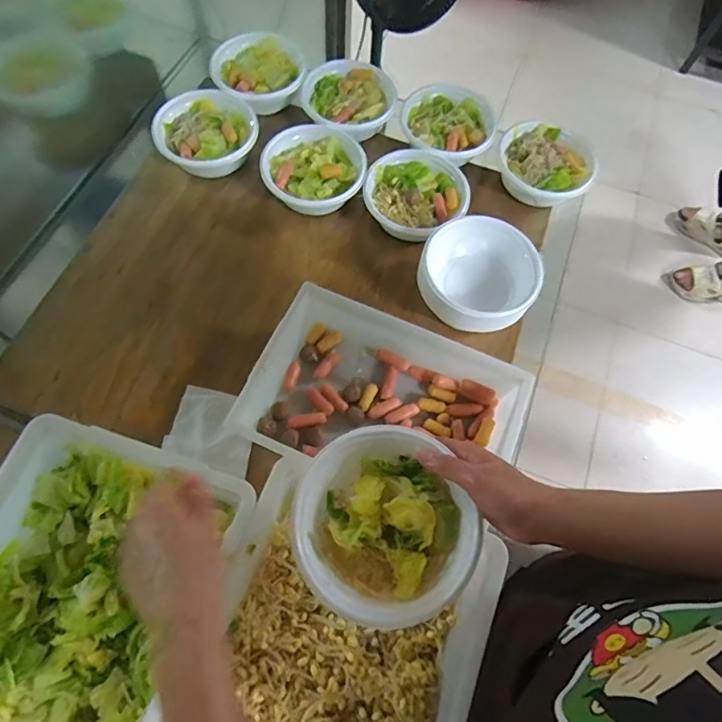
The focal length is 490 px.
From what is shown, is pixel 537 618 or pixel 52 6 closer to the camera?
pixel 537 618

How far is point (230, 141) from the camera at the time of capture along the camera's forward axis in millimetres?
825

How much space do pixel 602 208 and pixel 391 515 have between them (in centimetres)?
182.7

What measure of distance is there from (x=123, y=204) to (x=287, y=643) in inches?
29.10

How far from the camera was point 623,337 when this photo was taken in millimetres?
1740

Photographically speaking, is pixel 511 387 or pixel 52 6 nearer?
pixel 511 387

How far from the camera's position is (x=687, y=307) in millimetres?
1779

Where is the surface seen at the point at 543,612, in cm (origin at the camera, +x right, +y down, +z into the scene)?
(17.7, 24.4, 47.7)

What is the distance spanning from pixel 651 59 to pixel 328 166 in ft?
6.41

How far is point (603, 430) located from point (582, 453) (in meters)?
0.11

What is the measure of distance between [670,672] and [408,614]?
232 millimetres

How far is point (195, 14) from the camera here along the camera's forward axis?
1292mm

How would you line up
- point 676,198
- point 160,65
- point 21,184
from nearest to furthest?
point 21,184
point 160,65
point 676,198

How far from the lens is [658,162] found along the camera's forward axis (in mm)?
2010

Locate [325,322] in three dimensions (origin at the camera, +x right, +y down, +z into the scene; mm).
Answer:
(-53, -58, 731)

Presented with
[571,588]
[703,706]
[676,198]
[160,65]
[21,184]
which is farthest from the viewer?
[676,198]

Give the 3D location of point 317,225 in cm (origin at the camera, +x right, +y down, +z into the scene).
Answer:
(-7.5, -23.6, 85.7)

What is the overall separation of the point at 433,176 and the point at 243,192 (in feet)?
1.08

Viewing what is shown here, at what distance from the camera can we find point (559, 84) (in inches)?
81.62

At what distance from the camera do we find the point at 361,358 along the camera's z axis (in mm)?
738

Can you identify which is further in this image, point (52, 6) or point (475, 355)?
point (52, 6)

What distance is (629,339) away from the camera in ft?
5.71

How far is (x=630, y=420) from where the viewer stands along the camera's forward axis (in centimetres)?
164.8
